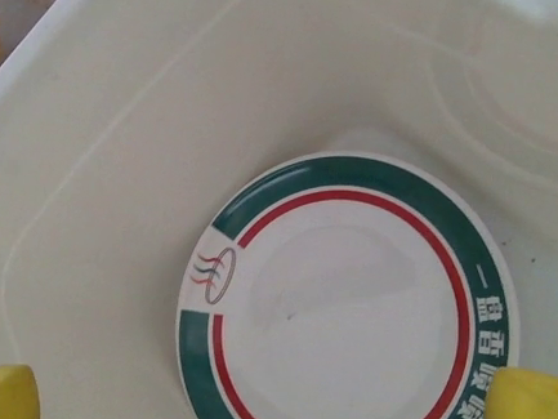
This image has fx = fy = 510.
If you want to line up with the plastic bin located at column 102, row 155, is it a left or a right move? Left
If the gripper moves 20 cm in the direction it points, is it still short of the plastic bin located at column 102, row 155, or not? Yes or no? No
